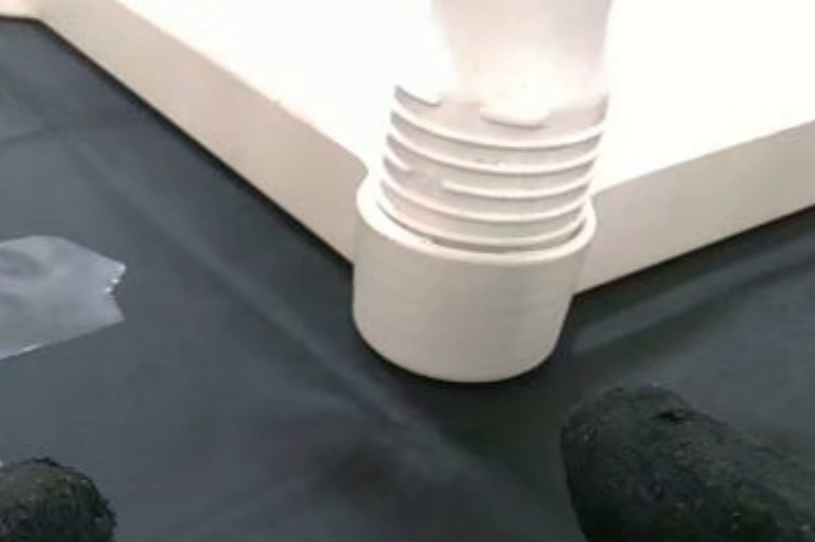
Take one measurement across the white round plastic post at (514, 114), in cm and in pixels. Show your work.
Actual size ~ 4.5 cm
Edges: (393, 96), (599, 127)
Size in the image = sqrt((599 - 393)**2 + (127 - 96)**2) = 208 px
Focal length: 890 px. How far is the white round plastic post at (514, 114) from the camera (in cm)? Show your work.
Depth = focal length * actual size / size in the image = 890 * 4.5 / 208 = 19.3 cm
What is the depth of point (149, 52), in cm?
33.7
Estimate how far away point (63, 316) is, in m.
0.249
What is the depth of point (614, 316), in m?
0.256
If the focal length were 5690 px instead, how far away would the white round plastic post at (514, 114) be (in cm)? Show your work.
Depth = focal length * actual size / size in the image = 5690 * 4.5 / 208 = 123.1 cm
